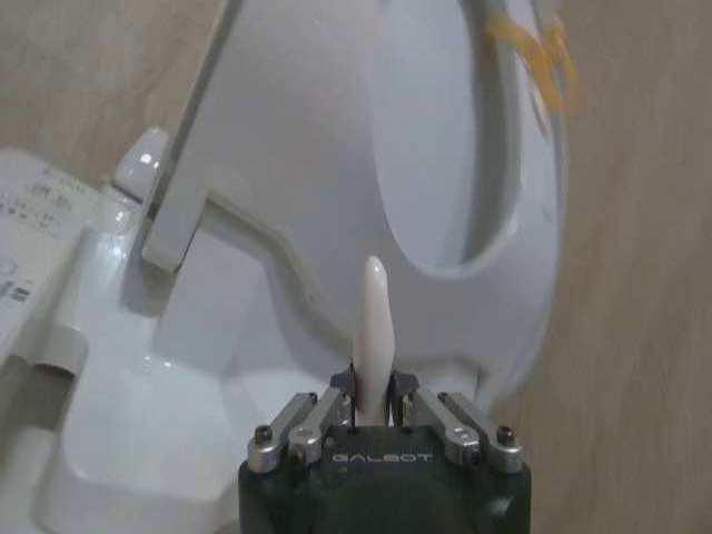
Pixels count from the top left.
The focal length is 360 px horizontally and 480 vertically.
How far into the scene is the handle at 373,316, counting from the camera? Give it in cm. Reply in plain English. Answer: The image puts the handle at 373,316 at a depth of 17.5 cm.
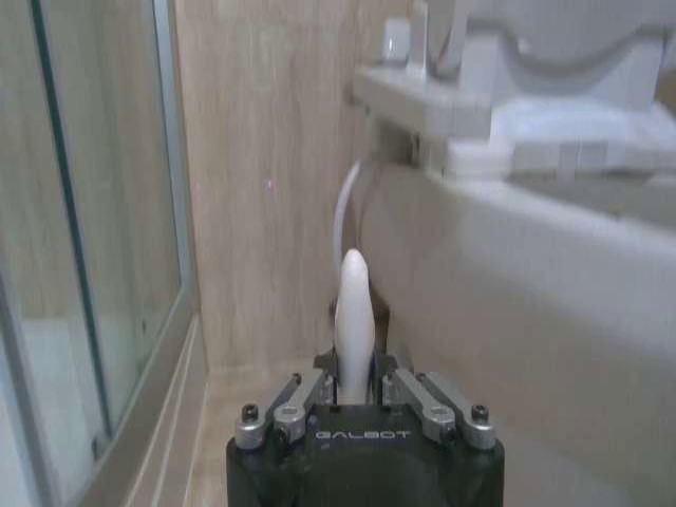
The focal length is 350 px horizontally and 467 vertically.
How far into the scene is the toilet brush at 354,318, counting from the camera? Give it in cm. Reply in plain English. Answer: The image puts the toilet brush at 354,318 at a depth of 16.7 cm.
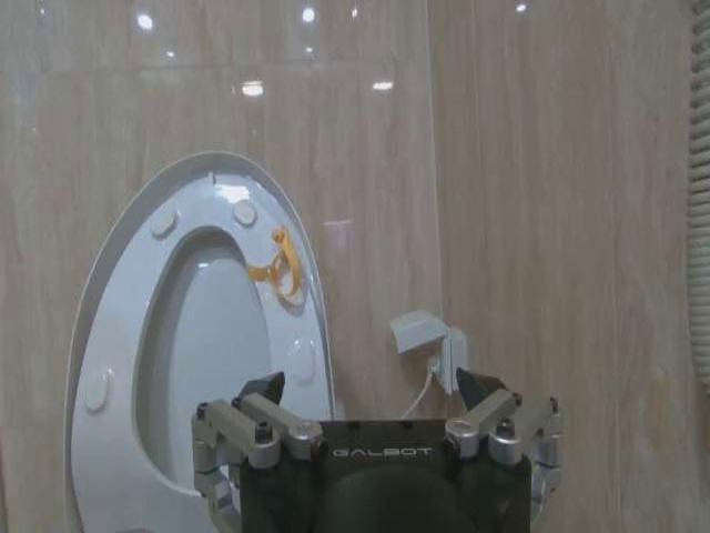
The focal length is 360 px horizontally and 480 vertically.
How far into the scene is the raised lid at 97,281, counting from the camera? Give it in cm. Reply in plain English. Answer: The image puts the raised lid at 97,281 at a depth of 54.6 cm.
